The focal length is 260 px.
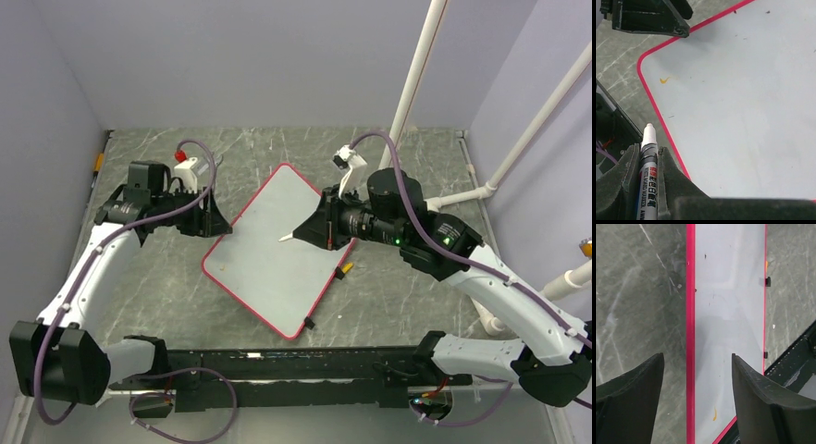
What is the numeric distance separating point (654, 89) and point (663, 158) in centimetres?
26.9

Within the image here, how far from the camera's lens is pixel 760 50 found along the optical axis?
1.094 ft

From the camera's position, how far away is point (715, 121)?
0.372 m

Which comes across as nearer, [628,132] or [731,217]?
[731,217]

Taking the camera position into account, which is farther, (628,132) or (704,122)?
(628,132)

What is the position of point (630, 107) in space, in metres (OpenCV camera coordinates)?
(-0.170, -0.005, 0.574)

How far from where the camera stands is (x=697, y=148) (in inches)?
15.34

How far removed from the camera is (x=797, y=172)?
0.370 m

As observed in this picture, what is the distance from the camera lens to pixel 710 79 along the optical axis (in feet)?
1.167

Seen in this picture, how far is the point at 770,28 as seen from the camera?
1.065ft

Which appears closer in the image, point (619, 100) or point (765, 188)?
point (765, 188)

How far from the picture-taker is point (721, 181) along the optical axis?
396 mm

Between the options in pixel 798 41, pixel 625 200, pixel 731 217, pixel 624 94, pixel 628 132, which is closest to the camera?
pixel 731 217

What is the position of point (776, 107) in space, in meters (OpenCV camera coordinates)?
(0.086, -0.002, 0.352)

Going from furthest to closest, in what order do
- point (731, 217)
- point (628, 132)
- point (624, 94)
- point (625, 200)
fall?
point (624, 94) → point (628, 132) → point (625, 200) → point (731, 217)

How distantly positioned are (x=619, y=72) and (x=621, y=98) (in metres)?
0.068

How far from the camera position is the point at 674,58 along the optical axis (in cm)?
35.6

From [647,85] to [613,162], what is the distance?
0.266 meters

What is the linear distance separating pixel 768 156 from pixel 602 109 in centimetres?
40.1

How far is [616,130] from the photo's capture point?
0.562 metres

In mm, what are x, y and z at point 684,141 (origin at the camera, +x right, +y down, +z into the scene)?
(-33, 48, 390)

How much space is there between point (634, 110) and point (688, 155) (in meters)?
0.230
